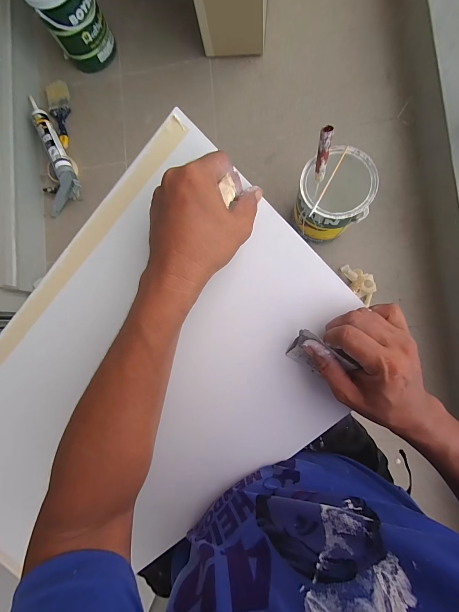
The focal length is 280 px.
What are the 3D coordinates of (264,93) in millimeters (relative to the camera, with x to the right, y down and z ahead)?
(109, -660, 862)

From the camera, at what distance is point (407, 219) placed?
2.593 ft

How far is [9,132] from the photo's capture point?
822mm

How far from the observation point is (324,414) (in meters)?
0.340

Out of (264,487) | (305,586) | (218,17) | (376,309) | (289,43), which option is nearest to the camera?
(305,586)

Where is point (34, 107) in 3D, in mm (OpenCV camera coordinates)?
(-631, -643, 900)

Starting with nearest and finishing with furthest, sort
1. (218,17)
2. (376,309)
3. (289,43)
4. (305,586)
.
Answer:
(305,586) → (376,309) → (218,17) → (289,43)

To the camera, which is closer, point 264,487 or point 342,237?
point 264,487

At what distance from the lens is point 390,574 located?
0.196 meters

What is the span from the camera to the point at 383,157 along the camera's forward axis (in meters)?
0.786

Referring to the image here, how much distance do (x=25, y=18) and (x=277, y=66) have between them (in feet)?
2.641

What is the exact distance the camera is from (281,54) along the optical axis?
85.8 cm

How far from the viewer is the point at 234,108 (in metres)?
0.874

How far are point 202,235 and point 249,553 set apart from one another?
30.5 centimetres

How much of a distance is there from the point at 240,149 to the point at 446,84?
21.09 inches

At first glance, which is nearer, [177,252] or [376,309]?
[177,252]

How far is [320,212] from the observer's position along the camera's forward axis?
617mm

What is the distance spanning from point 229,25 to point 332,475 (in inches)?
42.74

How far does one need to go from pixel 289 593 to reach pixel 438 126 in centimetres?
97.4

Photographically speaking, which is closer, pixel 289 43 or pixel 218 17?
pixel 218 17

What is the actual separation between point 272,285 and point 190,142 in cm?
17.6

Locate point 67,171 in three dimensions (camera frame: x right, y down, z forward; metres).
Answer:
(-0.493, -0.412, 0.847)

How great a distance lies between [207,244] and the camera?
9.01 inches
